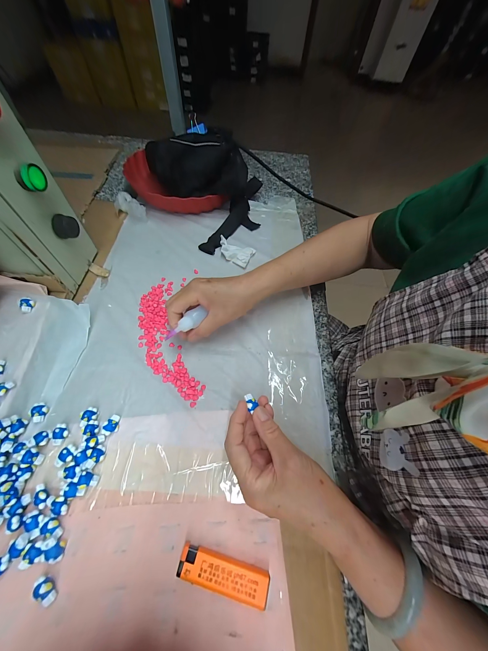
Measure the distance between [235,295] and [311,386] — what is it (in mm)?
155

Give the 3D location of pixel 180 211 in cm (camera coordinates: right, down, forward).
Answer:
(-13.2, -23.7, 47.5)

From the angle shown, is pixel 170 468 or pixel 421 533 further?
pixel 170 468

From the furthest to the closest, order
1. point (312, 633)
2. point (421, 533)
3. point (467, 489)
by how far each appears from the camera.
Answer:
point (312, 633) > point (421, 533) > point (467, 489)

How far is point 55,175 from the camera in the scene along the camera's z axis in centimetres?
53.5

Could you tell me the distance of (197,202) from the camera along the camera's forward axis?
0.447 m

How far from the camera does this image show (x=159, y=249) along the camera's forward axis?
431 millimetres

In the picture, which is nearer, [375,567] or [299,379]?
[375,567]

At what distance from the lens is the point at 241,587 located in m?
0.196

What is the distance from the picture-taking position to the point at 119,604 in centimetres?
19.8

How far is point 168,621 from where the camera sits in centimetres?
19.3

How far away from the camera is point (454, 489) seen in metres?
0.151

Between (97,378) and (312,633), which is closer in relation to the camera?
(312,633)

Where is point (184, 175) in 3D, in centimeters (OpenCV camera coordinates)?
(-12.0, -30.1, 45.9)

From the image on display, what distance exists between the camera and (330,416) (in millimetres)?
294

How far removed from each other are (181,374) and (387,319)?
0.835 ft

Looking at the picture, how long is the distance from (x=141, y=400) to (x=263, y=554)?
0.670 feet

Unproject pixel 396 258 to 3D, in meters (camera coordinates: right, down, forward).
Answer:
(0.225, -0.099, 0.336)

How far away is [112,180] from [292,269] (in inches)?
21.29

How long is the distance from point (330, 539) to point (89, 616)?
0.215 meters

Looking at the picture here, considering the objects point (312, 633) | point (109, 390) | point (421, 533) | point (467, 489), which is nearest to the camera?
point (467, 489)

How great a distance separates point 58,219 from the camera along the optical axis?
0.314m

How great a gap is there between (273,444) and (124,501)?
0.167m
